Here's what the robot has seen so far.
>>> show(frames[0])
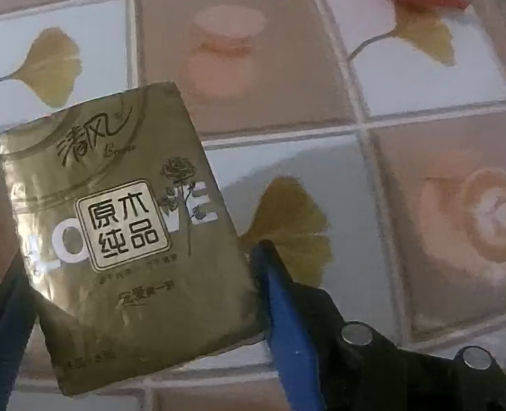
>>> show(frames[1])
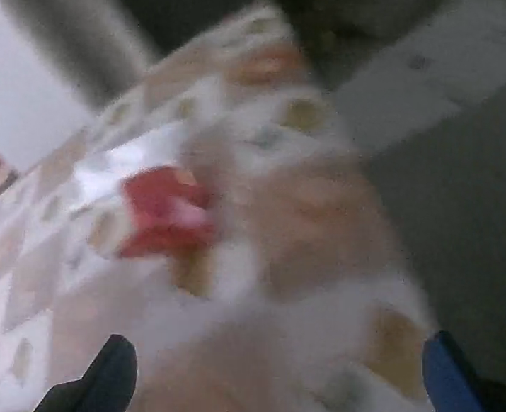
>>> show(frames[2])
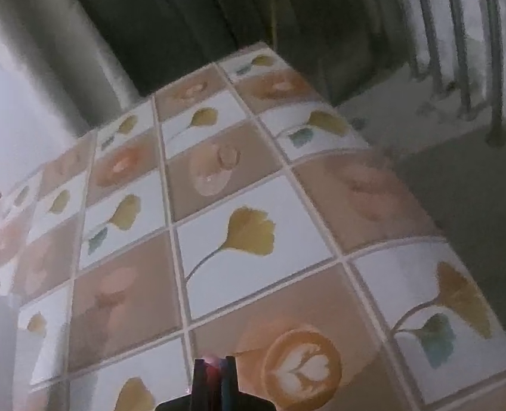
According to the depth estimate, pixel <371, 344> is 173 mm from the camera.
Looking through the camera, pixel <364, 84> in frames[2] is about 1213 mm away.
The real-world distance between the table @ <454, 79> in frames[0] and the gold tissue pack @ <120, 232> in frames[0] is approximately 208 mm.
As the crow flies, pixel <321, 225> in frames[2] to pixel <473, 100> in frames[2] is 1001 mm.
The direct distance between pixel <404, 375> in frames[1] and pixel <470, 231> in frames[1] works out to 556 mm.
